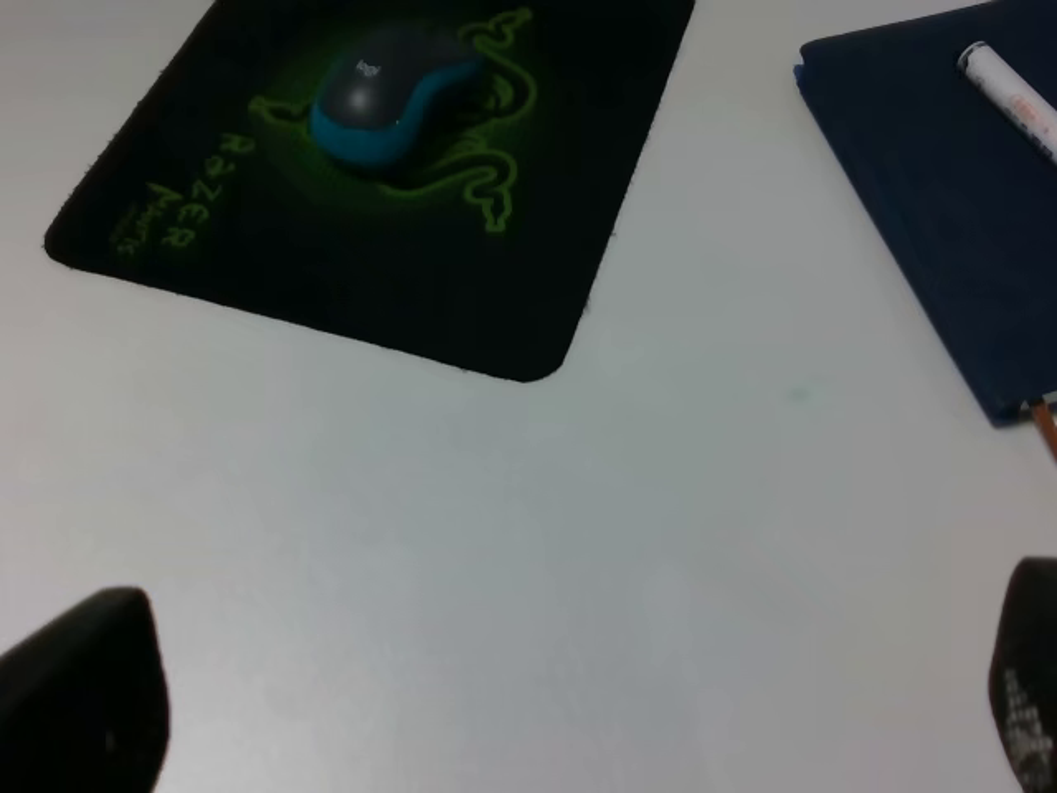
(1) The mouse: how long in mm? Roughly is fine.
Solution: ~82 millimeters
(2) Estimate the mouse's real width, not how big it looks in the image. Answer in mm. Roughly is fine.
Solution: ~49 millimeters
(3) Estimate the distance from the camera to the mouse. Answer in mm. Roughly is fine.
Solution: ~450 millimeters
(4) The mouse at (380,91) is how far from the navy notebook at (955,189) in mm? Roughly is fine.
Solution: ~255 millimeters
